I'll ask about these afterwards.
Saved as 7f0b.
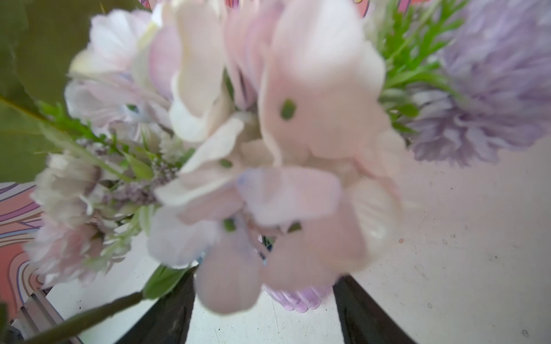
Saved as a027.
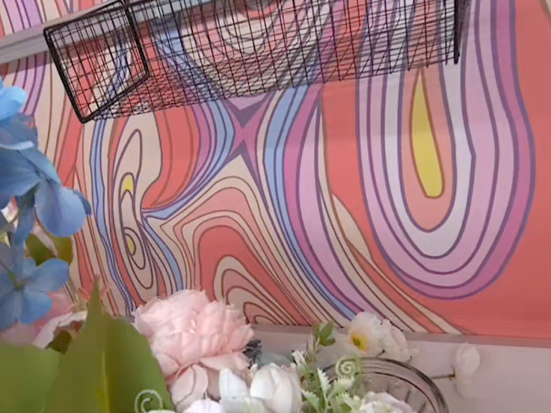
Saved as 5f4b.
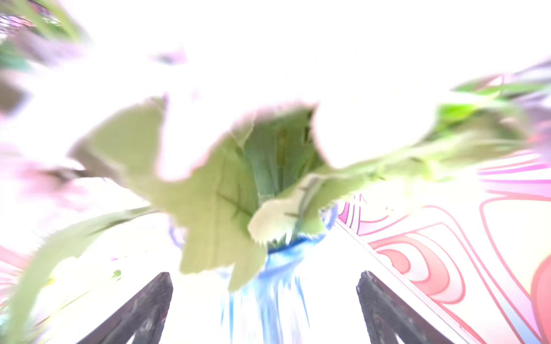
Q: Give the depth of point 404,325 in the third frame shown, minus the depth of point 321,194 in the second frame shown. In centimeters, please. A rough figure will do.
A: -63 cm
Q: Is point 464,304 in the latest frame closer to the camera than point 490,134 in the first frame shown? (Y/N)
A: N
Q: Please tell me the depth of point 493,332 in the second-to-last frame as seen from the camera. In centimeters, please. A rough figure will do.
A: 69 cm
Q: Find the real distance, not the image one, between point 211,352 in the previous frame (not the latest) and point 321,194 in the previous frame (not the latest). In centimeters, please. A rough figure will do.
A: 47 cm
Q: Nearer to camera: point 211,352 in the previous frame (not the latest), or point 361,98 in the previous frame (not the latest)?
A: point 211,352 in the previous frame (not the latest)
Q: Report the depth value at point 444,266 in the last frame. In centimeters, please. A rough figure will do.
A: 28 cm
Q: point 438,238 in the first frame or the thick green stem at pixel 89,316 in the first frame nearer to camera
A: the thick green stem at pixel 89,316 in the first frame
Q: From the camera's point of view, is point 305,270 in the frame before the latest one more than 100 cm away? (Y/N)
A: N
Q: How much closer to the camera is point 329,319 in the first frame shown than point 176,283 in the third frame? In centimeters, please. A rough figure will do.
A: 7 cm
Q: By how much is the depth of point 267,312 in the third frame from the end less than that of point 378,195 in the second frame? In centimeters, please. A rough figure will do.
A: 37 cm
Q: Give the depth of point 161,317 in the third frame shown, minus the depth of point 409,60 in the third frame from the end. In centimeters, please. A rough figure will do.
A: 2 cm
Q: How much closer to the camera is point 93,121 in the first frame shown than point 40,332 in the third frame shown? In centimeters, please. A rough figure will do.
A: 20 cm
